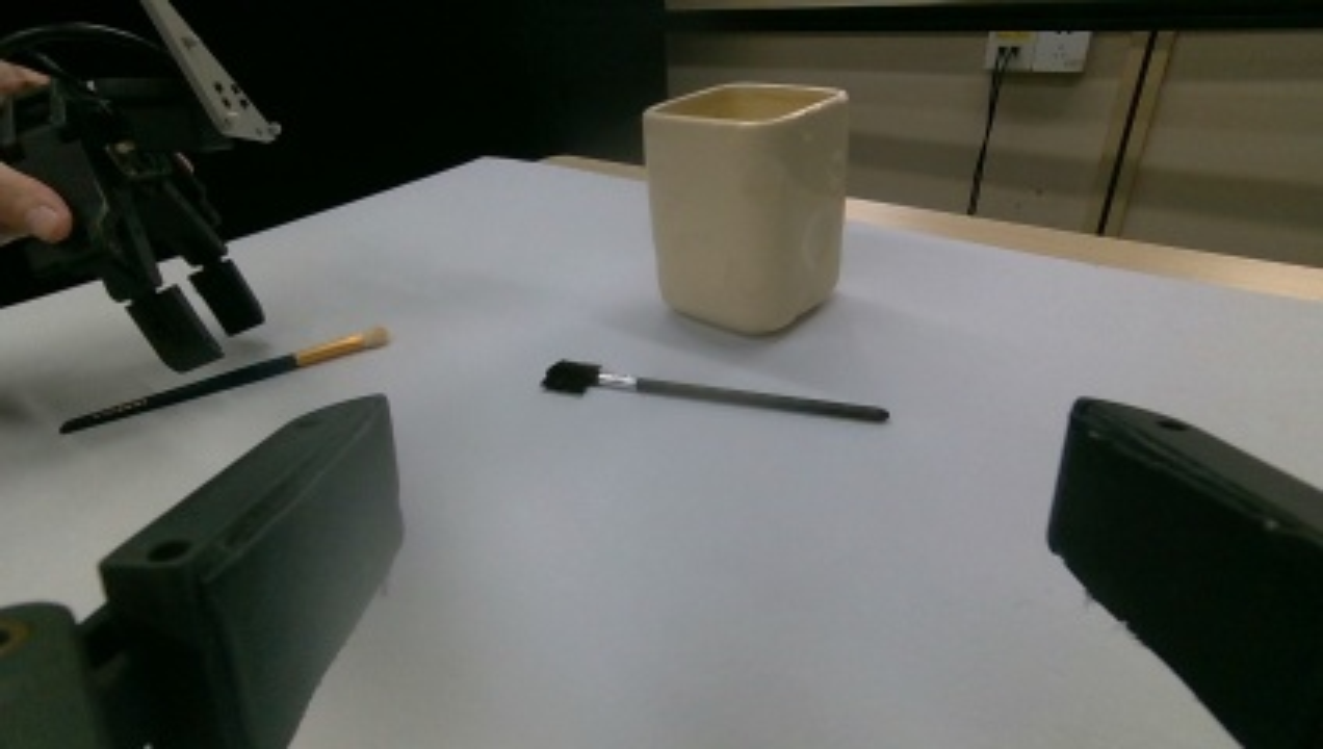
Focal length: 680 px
Prompt: To set a block down between the cream cup and the gold-ferruled brush near (235,376) in the image, which side of the cream cup should it go on, left or right?
Response: left

Prompt: Seen by the camera, which item is not farther right, the cream cup or the gold-ferruled brush near (235,376)?
Response: the gold-ferruled brush

Prompt: After a quarter turn clockwise of the image, which of the cream cup or the short black brush near (734,401) lies closer to the left edge?
Response: the short black brush

Prompt: If this picture were rotated 90 degrees counterclockwise, which of the short black brush near (734,401) or the cream cup would be further left?
Response: the cream cup

